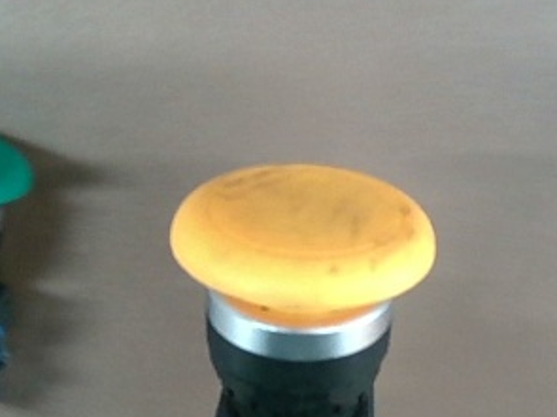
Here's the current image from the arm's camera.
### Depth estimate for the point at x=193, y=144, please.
19 cm

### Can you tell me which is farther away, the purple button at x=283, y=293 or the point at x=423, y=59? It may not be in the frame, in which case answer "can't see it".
can't see it

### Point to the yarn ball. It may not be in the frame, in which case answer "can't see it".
can't see it

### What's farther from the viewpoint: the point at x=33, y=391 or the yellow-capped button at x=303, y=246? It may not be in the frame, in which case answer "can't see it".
the point at x=33, y=391

